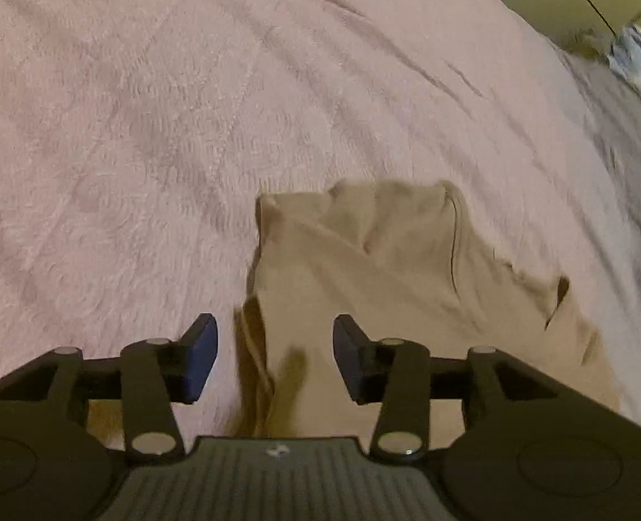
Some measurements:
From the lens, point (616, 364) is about forty-two centimetres away.
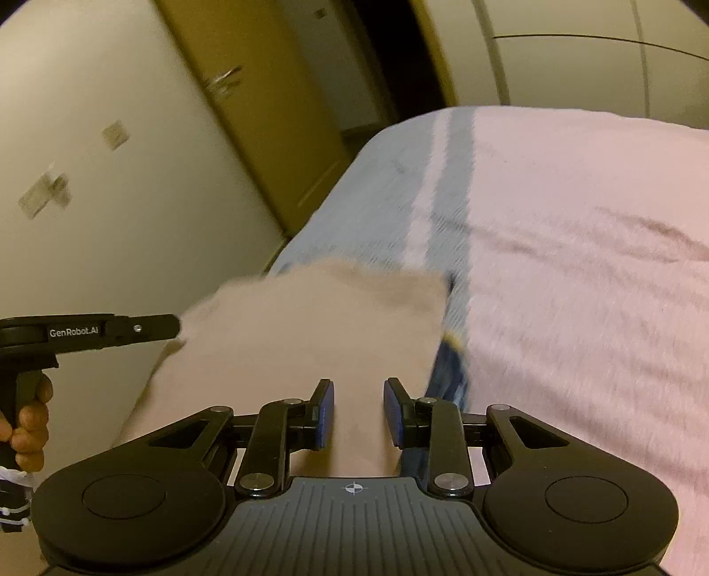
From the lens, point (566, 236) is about forty-two centimetres away.
